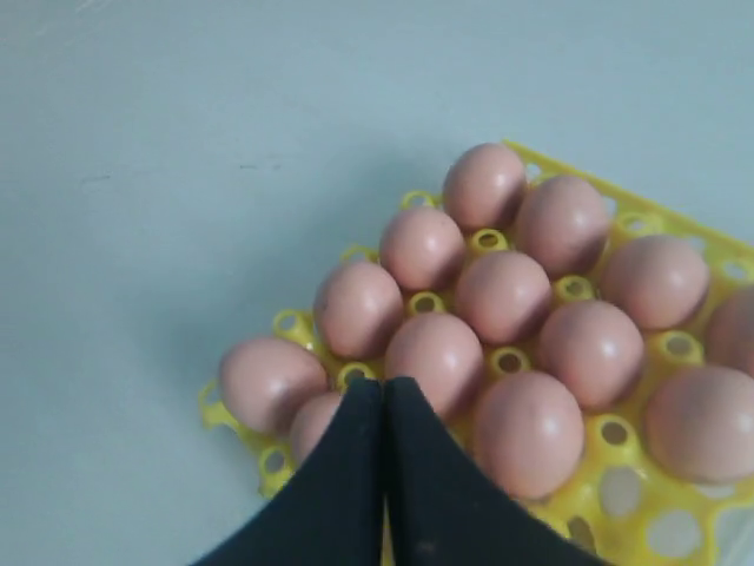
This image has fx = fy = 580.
> If the robot turns its camera a little to the left, does the yellow tray seen at (x=619, y=535) move toward the middle of the view?
no
> Which word, right or left, makes 'the brown egg seen at (x=700, y=412) is not to the ___ of the gripper' false from the camera's view?
right
> To push the brown egg seen at (x=700, y=412) out of the shot without it ever being centred, should the camera turn left or right?
left
